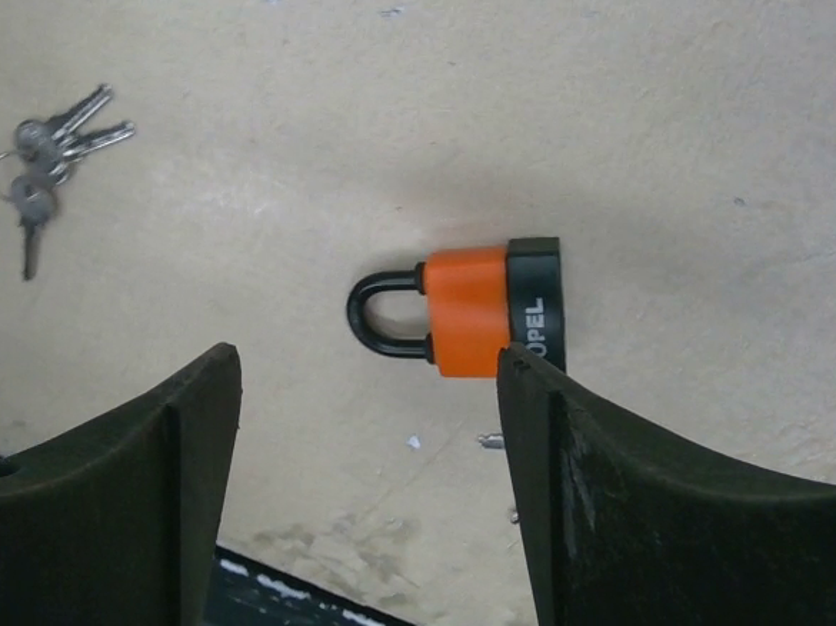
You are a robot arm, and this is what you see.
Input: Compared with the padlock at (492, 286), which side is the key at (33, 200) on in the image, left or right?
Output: left
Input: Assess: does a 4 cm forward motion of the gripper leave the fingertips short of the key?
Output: yes
